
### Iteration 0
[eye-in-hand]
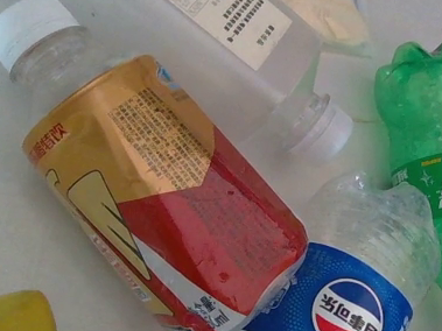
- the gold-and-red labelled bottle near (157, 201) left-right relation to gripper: left
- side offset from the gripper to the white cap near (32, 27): left: 8 centimeters
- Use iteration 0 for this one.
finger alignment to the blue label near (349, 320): right: 2 centimeters; down: 5 centimeters

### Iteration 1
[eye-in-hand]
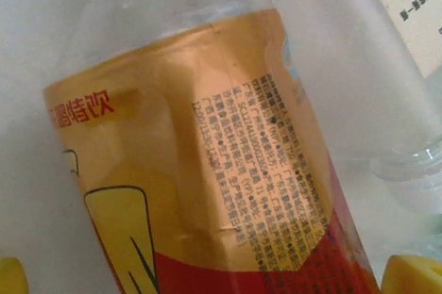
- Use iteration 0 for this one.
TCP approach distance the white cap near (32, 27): 9 centimeters
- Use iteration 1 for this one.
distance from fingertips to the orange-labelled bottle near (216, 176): 4 centimeters
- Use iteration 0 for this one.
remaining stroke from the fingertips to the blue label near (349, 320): 5 centimeters
